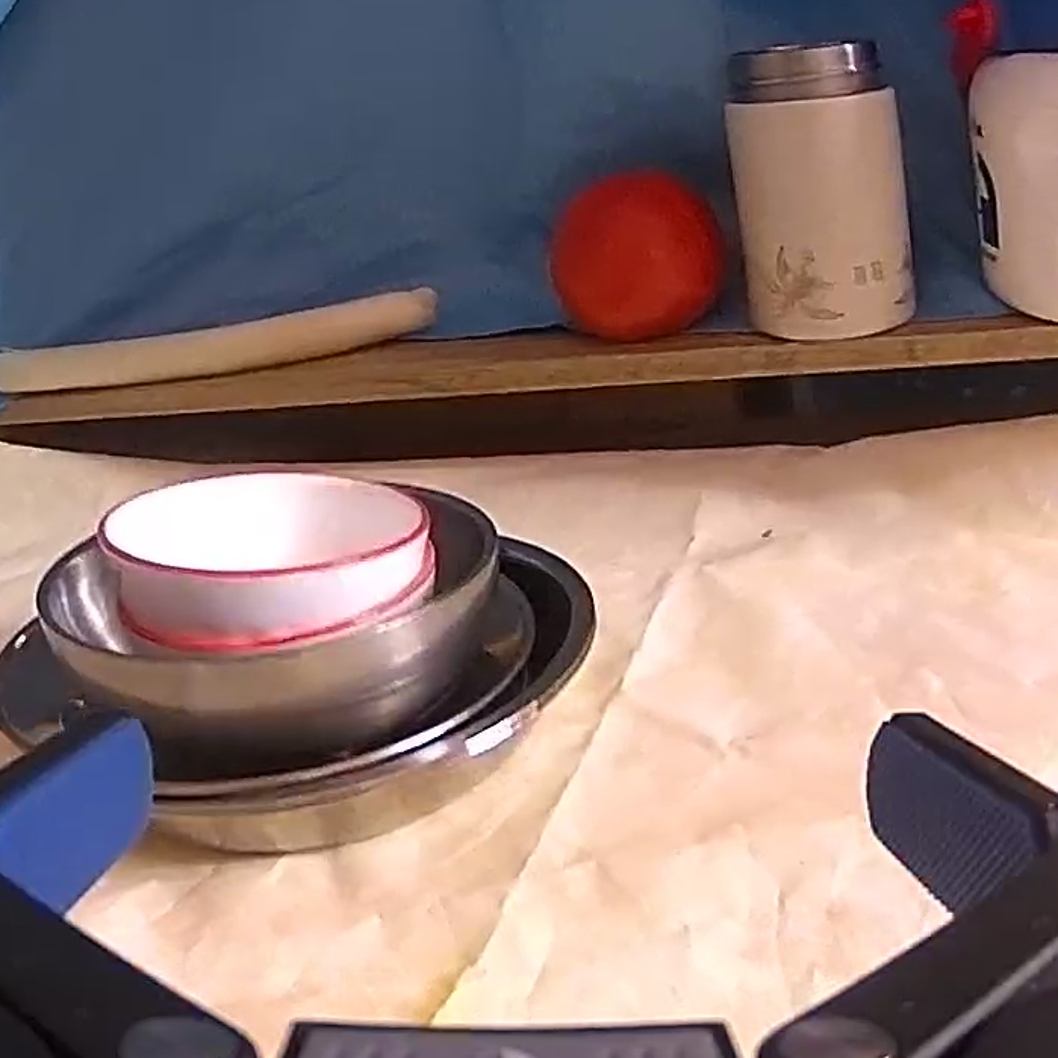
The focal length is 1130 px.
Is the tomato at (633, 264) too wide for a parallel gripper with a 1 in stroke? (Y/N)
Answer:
Y
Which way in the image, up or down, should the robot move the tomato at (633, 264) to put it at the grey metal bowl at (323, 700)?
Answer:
down
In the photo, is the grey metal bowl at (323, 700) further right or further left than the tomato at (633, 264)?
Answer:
left
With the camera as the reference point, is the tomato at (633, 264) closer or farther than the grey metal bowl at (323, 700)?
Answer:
farther
